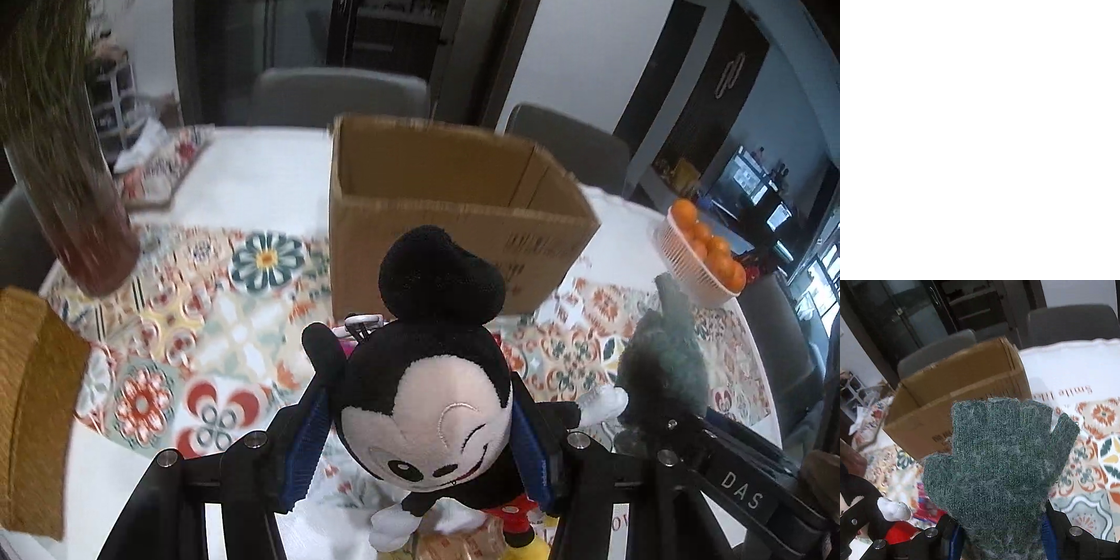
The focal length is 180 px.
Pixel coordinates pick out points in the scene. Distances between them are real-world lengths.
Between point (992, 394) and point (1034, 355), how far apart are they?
37.6cm

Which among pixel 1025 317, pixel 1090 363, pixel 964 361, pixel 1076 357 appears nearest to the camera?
pixel 964 361

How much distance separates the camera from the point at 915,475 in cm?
38.6

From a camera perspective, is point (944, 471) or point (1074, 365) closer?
point (944, 471)

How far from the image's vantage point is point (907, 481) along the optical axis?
1.254 ft

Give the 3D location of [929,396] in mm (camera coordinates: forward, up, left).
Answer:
(402, 55, 115)

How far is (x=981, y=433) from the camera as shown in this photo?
10.0cm

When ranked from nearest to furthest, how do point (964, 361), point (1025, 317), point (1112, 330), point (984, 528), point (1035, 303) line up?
point (984, 528) < point (964, 361) < point (1112, 330) < point (1035, 303) < point (1025, 317)

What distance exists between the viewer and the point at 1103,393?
33.7cm

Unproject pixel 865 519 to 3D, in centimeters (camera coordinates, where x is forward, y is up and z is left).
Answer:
(11.2, -7.5, 9.8)

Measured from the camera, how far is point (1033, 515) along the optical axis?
8.3 centimetres

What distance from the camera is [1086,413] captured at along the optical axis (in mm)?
318

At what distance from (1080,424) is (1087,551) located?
30.2cm

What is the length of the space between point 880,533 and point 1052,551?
0.440 ft

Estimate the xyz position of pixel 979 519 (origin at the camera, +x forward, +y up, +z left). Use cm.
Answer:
(8.0, -4.8, 0.1)

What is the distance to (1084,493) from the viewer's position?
0.22 metres

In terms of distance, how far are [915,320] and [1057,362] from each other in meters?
1.40

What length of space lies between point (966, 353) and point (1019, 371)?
162mm

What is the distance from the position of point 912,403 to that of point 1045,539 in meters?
0.38

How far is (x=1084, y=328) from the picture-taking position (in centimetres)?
52.7

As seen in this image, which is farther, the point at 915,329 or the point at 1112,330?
the point at 915,329

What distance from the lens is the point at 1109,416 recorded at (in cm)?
29.2

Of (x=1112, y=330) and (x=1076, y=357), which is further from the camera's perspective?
(x=1112, y=330)
